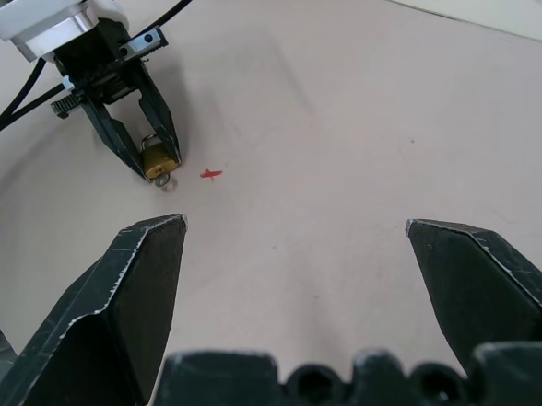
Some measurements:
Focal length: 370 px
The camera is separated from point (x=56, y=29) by 190 millimetres.
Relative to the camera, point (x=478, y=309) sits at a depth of 71 millimetres.
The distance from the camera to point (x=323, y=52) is 304 millimetres.
